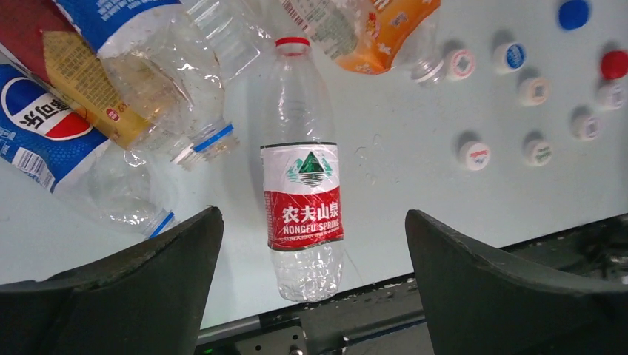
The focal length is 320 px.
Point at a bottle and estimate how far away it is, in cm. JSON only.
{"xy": [299, 149], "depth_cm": 24.4}
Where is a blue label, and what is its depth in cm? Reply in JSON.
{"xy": [97, 16], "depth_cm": 16.6}
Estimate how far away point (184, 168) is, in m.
0.265
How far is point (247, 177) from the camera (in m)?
0.305
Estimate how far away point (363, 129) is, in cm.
32.0
